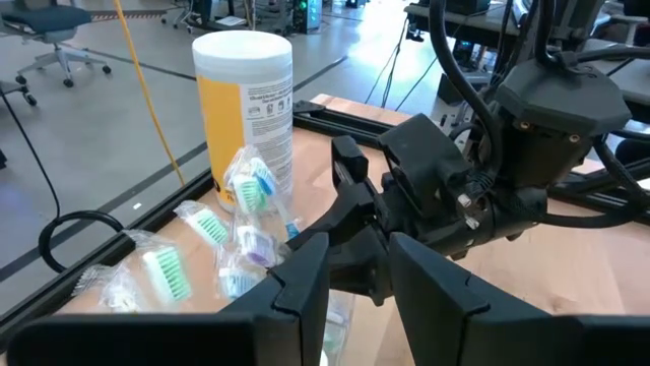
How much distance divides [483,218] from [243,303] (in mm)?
198

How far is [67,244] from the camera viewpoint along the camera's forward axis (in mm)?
1419

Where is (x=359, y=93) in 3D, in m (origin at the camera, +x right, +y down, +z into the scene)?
(0.287, -0.853, 3.009)

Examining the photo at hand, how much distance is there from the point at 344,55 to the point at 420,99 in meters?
1.376

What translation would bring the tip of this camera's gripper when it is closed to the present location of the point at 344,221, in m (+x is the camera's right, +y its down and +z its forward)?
(0.002, 0.005, 0.118)

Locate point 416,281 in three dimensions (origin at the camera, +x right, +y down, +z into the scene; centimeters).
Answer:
(2.2, 2.4, 8.2)

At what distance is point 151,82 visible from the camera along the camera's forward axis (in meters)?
2.933

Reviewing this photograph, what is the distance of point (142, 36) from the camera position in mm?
4012

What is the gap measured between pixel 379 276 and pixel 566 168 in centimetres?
13.1

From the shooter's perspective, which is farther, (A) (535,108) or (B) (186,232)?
(B) (186,232)

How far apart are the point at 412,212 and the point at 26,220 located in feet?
6.501

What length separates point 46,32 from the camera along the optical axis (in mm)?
2566

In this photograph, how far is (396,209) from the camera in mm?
215

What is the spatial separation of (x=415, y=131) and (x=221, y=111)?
0.769 ft

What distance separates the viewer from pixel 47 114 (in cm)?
235.2

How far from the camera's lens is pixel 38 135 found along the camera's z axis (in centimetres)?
212.6

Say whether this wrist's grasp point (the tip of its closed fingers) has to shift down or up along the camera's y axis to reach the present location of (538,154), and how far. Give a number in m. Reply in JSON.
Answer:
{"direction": "up", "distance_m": 0.038}

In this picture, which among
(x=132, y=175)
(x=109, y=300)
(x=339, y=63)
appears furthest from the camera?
(x=339, y=63)

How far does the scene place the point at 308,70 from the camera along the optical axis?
3.392 meters

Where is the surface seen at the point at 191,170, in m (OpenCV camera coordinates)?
(-0.803, -0.095, 1.935)

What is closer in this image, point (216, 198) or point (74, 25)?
point (216, 198)

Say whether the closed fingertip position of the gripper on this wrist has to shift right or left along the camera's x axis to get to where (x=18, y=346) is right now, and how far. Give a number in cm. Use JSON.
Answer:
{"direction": "left", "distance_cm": 4.5}

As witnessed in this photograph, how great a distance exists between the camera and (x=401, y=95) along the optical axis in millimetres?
3012

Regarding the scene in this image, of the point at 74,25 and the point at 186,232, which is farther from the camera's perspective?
the point at 74,25

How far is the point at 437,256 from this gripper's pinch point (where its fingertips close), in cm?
3.0

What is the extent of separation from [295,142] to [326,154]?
0.066 m

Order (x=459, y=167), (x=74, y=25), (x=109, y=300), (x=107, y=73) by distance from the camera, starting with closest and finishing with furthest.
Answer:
(x=459, y=167)
(x=109, y=300)
(x=74, y=25)
(x=107, y=73)
